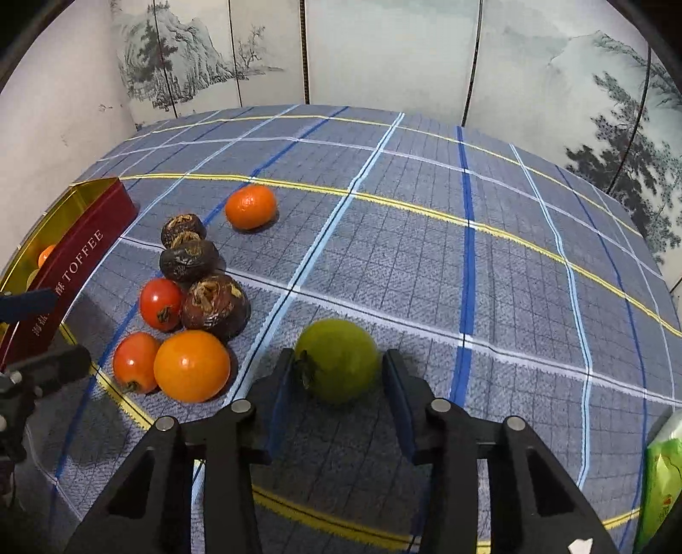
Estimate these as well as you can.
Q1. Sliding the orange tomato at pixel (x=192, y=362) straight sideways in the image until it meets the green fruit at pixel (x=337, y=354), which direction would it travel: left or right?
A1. right

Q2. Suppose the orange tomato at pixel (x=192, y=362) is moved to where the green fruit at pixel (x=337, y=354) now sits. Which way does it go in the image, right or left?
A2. right

